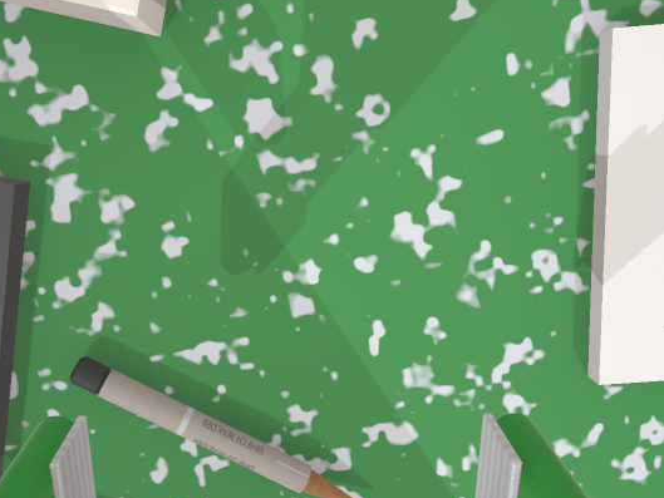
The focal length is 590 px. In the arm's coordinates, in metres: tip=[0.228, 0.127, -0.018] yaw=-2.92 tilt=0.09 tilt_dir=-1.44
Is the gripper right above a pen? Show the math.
Pen: at (203, 430)
Going straight down, the gripper lands at: (281, 375)
Gap right in the image ≈ -0.020 m
Gap up in the image ≈ -0.012 m
Image right, in the arm's axes = (cos(yaw), sin(yaw)) = (cos(-2.92), sin(-2.92)) = (-0.976, -0.220)
Image up, in the arm's axes = (-sin(yaw), cos(yaw)) = (0.220, -0.976)
Move = gap right * image right + gap up * image up = -0.020 * (-0.976, -0.220) + (-0.012) * (0.220, -0.976) = (0.017, 0.016) m
Target = tip + move = (0.228, 0.127) + (0.017, 0.016) = (0.245, 0.143) m
Distance to move = sqrt(0.017^2 + 0.016^2) = 0.023 m
Lined up (within 0.02 m)? 0.023 >= 0.02, so no
